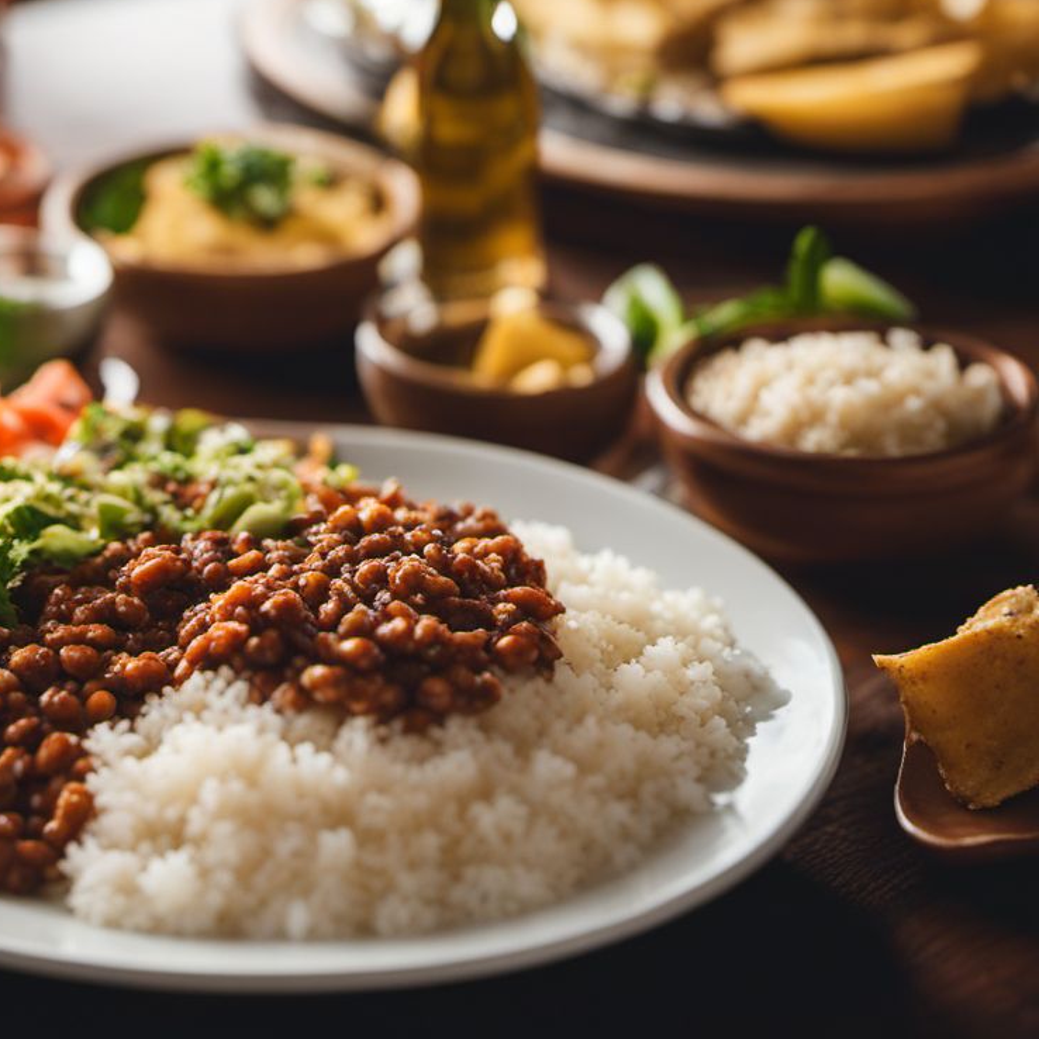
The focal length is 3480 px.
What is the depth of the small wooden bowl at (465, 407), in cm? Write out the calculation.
Opposite edges: (354, 340), (637, 393)
Real span ≈ 9.1 cm
Apparent span = √((637 - 354)² + (393 - 340)²) = 288 px
Distance from the camera = focal length · real span / apparent span = 3480 · 9.1 / 288 = 110.0 cm
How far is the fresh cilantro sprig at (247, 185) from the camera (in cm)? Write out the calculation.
Opposite edges: (187, 180), (294, 180)
Real span ≈ 3.8 cm
Apparent span = 294 - 187 = 107 px
Distance from the camera = focal length · real span / apparent span = 3480 · 3.8 / 107 = 123.6 cm
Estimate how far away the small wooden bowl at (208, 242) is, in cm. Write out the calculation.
Opposite edges: (41, 225), (416, 225)
Real span ≈ 12.9 cm
Apparent span = 416 - 41 = 375 px
Distance from the camera = focal length · real span / apparent span = 3480 · 12.9 / 375 = 119.7 cm
